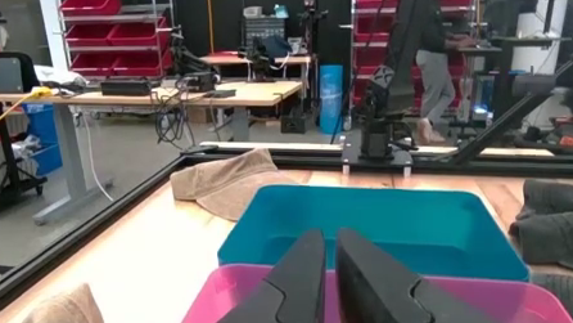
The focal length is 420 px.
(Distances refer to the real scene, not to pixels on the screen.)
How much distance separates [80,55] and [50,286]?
553.3 cm

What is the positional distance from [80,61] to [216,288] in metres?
5.723

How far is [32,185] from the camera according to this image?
3152mm

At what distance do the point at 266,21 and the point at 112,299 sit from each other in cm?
441.8

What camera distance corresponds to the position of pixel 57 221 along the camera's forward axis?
9.126 feet

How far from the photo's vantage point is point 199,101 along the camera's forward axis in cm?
220.2

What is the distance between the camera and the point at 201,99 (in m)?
2.212

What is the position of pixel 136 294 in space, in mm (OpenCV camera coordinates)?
(-156, 138, 430)

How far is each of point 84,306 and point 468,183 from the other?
60.8cm

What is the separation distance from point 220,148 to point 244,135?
1.874m

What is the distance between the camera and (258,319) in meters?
0.060

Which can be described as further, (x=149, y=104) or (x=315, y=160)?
(x=149, y=104)

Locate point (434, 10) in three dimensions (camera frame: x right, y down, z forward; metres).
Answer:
(0.229, -0.231, 0.645)

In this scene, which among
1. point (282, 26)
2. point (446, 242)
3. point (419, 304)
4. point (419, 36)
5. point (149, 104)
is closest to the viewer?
point (419, 304)

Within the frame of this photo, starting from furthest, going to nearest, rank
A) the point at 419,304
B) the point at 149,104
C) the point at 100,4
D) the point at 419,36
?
the point at 100,4
the point at 149,104
the point at 419,36
the point at 419,304

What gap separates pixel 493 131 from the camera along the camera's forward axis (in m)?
0.720

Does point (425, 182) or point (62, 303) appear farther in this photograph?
point (425, 182)

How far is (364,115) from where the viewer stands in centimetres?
74.4

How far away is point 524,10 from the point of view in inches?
138.28

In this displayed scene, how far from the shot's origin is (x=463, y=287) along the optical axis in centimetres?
30.4

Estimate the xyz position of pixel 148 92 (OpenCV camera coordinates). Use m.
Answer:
(-0.752, -0.377, 2.295)

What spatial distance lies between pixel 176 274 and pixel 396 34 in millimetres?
488

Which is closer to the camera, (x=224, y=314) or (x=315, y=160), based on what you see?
(x=224, y=314)
